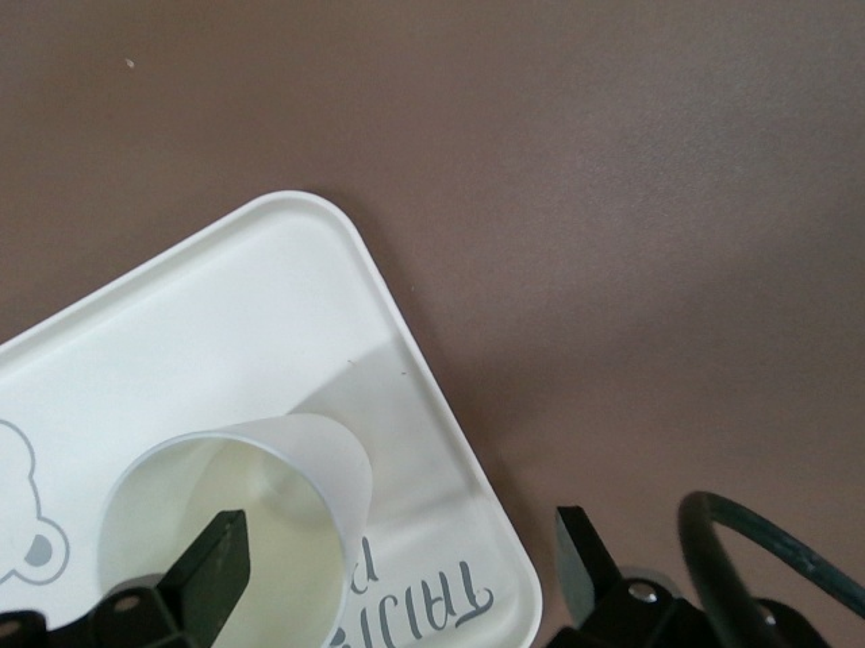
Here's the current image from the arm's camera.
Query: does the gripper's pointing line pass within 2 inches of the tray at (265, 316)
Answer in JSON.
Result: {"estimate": false}
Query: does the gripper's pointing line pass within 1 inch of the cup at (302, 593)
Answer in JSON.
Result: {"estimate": false}
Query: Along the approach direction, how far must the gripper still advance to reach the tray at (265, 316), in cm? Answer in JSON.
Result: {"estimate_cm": 7.4}
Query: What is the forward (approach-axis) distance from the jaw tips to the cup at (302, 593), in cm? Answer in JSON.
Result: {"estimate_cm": 1.8}
